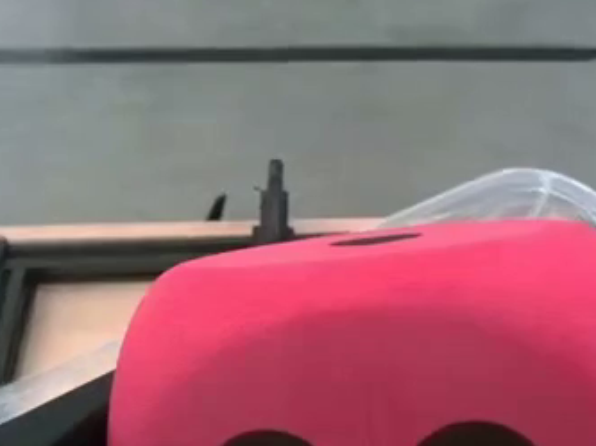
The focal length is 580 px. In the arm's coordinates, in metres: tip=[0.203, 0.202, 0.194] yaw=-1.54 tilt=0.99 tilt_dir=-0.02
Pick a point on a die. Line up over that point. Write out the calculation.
Die: pixel (401, 420)
Where the gripper would land: (388, 380)
Offset right in the image ≈ -0.005 m, ignoring height (the point only appears right of the landing spot because of the viewpoint)
Offset up in the image ≈ -0.023 m
Image right, in the arm's axes = (cos(yaw), sin(yaw)) = (cos(-1.54), sin(-1.54)) = (0.031, -1.000)
Image up, in the arm's axes = (-sin(yaw), cos(yaw)) = (1.000, 0.031)
Move = offset right × image right + offset up × image up = -0.005 × (0.031, -1.000) + (-0.023) × (1.000, 0.031) = (-0.023, 0.004) m
Target = tip + move = (0.203, 0.202) + (-0.023, 0.004) = (0.180, 0.206) m
Length of the move = √((-0.023)² + 0.004²) = 0.023 m
Lined up before moving (within 0.02 m)? 0.023 ≥ 0.02, so no
